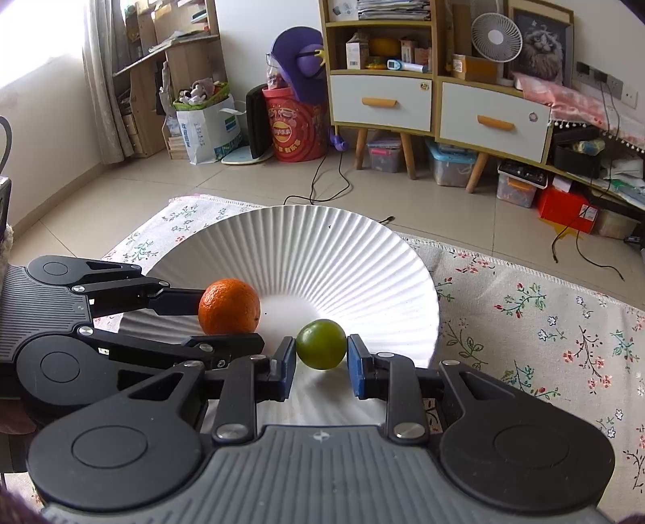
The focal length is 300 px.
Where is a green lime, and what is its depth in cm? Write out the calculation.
Position in the image: (321, 343)
Endpoints: (321, 319), (321, 369)
Size in the image = 369 - 319 = 50 px
Real size ≈ 2.4 cm
Depth = focal length × real size / size in the image = 300 × 2.4 / 50 = 14.4 cm
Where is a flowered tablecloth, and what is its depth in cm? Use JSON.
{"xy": [544, 322], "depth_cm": 18.0}
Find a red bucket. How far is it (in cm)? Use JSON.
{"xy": [296, 129], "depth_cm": 111.9}
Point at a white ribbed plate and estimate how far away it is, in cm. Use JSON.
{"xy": [322, 250], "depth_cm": 22.7}
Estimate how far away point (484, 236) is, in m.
0.771
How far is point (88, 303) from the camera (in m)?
0.116
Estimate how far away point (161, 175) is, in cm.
138.5
